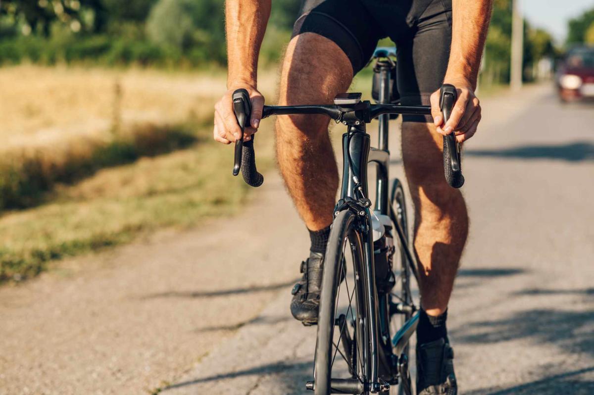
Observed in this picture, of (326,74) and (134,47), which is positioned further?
(134,47)

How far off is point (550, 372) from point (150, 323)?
1.81 meters

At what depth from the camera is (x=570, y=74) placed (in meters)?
21.7

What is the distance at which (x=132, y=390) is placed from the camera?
262 centimetres

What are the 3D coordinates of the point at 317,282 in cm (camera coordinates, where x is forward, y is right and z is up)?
(201, 6, -24)

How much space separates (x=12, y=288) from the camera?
3936 millimetres

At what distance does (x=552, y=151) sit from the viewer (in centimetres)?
1059

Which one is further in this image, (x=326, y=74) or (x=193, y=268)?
(x=193, y=268)

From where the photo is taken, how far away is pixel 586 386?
8.79 feet

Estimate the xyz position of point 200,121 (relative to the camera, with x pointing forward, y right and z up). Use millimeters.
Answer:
(12062, -1646, 1299)

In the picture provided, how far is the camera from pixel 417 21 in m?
2.20

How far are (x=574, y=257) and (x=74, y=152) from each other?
5.56 meters

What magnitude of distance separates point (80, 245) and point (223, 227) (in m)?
1.19

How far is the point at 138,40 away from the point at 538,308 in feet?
158

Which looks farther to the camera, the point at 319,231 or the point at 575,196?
the point at 575,196

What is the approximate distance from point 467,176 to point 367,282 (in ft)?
21.3

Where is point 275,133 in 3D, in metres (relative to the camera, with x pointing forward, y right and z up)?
(2.11, -0.06, 0.19)

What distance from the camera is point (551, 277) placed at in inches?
167

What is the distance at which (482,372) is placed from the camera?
282 centimetres

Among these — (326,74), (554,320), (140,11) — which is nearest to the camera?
(326,74)

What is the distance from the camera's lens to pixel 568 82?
21734mm

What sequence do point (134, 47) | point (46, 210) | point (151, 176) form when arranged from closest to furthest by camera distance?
point (46, 210) < point (151, 176) < point (134, 47)

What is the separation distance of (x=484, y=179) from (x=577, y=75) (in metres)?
15.5
